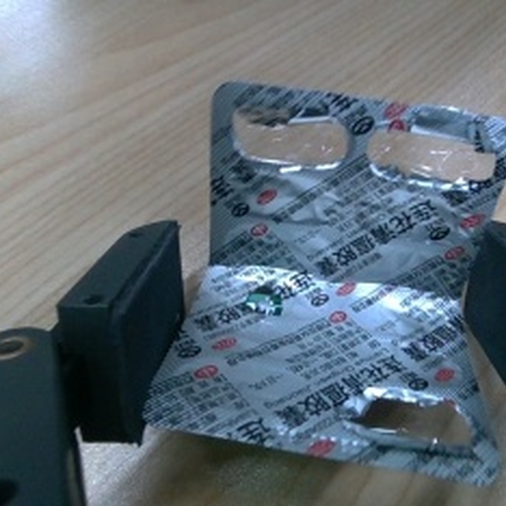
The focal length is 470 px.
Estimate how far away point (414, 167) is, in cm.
8.6
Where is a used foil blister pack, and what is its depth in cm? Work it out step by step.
Pixel: (316, 368)
Edges: (319, 454), (380, 100)
Size in pixels = √((380 − 319)² + (454 − 100)²) = 359 px
Physical size ≈ 6.0 cm
Depth = focal length × physical size / size in pixels = 470 × 6.0 / 359 = 7.9 cm
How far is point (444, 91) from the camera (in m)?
0.135
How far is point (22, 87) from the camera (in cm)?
13.4
